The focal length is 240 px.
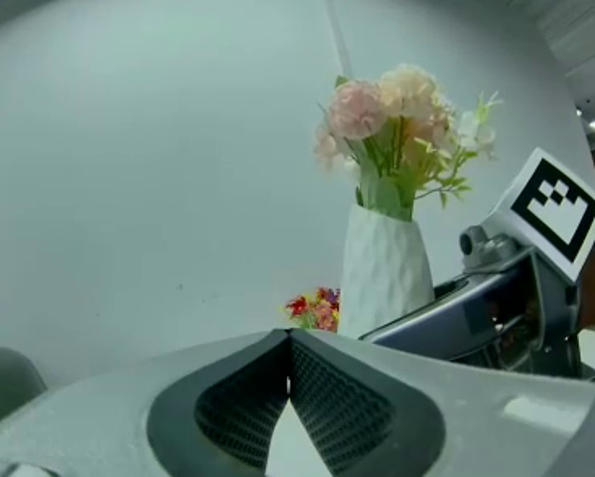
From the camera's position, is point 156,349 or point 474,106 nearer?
point 156,349

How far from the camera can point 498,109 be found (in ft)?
2.704

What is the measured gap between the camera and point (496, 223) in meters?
0.129

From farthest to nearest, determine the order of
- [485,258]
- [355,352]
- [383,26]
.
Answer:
[383,26]
[485,258]
[355,352]

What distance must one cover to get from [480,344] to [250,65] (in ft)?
2.716

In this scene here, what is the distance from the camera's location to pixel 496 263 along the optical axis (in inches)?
5.10

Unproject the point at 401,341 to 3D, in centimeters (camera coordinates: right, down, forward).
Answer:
(5.8, 5.9, 12.9)

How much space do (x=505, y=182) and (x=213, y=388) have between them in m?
1.149

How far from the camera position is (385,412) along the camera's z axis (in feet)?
0.192

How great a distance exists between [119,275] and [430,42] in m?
1.406

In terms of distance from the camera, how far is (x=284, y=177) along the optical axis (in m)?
0.639

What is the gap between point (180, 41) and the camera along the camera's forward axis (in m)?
0.603

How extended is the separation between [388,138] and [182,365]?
0.568 ft

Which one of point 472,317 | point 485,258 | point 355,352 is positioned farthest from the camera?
point 485,258

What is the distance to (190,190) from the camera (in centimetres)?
59.4

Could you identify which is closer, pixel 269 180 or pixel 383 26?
pixel 269 180

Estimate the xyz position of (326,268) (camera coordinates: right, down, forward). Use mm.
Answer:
(77, 80, 645)

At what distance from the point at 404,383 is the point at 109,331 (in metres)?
0.731

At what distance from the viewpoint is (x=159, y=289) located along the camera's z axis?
0.569m

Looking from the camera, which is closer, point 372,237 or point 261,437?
point 261,437

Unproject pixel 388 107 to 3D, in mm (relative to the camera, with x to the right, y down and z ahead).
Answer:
(63, -88, 147)

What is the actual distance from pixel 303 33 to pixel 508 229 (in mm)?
902

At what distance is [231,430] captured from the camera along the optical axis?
0.073 meters
